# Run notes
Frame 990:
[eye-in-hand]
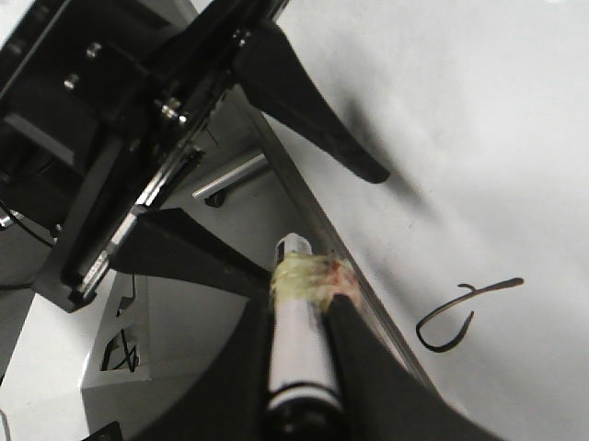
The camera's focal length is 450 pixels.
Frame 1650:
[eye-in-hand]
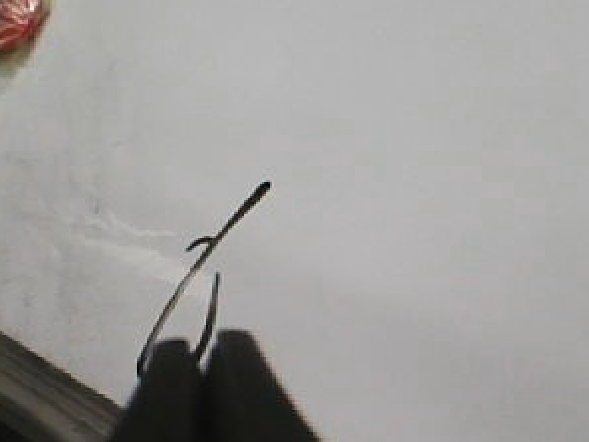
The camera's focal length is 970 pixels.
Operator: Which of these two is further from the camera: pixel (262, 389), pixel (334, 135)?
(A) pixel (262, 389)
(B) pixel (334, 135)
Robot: B
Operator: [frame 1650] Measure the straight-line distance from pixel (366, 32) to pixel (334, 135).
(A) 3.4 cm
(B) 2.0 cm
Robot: A
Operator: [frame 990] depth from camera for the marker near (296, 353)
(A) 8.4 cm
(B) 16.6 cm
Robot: A
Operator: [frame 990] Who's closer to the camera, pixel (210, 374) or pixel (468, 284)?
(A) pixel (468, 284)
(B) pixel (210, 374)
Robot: B
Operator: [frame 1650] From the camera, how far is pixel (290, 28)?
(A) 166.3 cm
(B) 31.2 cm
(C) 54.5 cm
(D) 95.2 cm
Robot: B
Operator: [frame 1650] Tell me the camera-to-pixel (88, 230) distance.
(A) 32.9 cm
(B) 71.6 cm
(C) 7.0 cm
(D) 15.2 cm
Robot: A
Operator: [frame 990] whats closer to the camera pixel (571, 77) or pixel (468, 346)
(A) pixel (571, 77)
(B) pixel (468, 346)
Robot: A
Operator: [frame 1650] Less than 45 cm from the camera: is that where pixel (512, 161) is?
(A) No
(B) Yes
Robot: B
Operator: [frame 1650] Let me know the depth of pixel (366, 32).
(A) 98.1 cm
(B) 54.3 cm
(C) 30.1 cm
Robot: C
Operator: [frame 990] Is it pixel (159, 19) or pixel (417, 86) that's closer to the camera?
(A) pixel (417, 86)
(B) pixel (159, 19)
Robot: B
